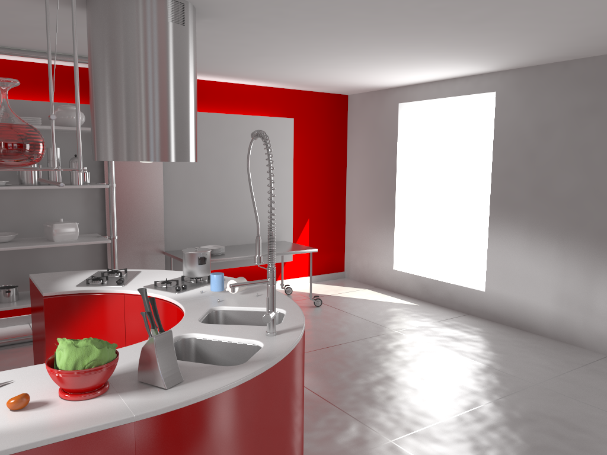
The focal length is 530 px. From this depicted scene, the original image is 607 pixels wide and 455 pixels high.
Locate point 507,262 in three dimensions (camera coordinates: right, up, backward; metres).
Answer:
(2.10, -0.36, -5.39)

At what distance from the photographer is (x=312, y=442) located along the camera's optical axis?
313cm

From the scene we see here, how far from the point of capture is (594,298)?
15.4 feet

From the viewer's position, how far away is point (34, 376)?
189 centimetres

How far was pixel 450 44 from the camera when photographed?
416 centimetres

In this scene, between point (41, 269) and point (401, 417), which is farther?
point (41, 269)

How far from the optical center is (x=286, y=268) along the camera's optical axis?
7061mm

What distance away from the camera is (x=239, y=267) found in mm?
6659

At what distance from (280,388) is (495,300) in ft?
13.2

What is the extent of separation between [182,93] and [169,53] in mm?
235

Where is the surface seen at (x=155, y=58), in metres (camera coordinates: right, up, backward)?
(-0.85, 0.96, -3.00)

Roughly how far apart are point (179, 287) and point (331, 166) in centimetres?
448

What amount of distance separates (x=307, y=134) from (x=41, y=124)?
328cm

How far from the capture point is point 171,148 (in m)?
3.11

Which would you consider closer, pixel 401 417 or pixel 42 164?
pixel 401 417

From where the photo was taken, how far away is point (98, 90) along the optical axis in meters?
3.05

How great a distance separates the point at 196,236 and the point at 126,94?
10.2 feet

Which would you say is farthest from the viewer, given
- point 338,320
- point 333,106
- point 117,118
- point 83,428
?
point 333,106

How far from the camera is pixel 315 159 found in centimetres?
713

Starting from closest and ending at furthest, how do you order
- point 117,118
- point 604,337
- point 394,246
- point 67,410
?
point 67,410 → point 117,118 → point 604,337 → point 394,246

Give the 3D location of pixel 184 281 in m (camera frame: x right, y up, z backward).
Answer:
(-0.77, -0.35, -3.40)

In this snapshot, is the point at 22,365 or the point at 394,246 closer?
the point at 22,365

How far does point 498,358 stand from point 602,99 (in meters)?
2.40
